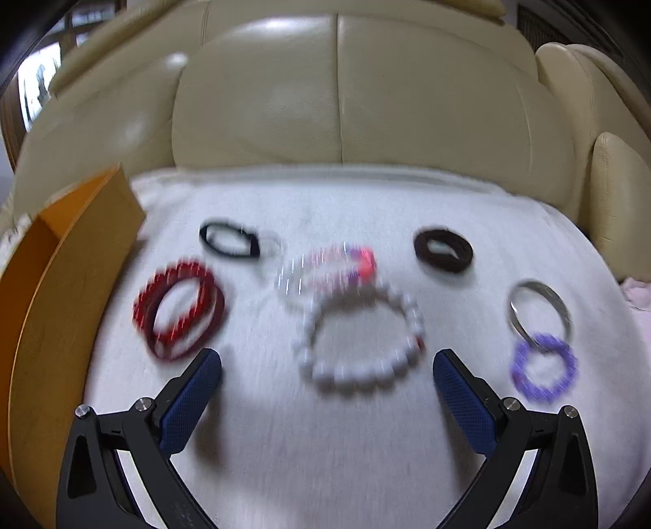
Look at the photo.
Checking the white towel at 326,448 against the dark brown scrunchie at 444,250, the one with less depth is the white towel.
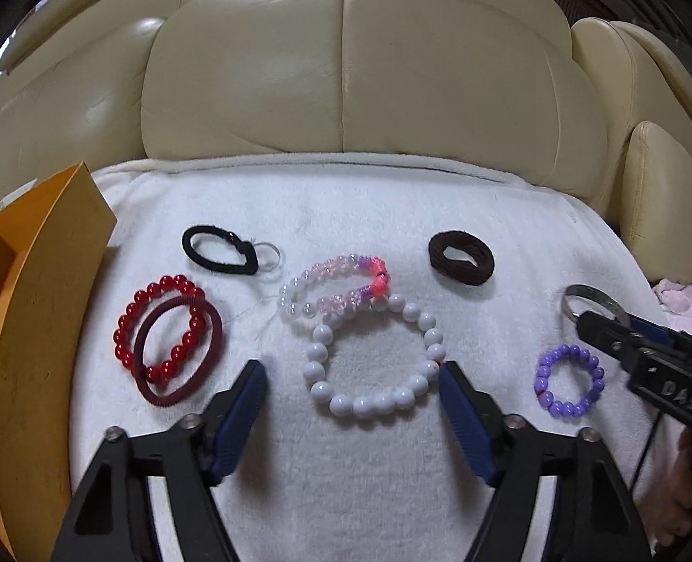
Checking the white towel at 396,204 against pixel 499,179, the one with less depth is the white towel at 396,204.
